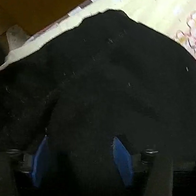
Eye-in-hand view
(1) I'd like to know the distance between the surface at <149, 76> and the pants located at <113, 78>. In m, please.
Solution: The distance is about 0.030 m.
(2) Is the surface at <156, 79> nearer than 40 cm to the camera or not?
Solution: Yes.
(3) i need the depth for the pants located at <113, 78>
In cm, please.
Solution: Approximately 19.5 cm.
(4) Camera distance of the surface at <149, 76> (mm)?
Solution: That's 199 mm.
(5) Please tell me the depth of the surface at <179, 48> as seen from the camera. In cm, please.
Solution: It's about 20.4 cm away.
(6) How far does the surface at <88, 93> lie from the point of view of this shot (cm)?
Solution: 18.4 cm from the camera.
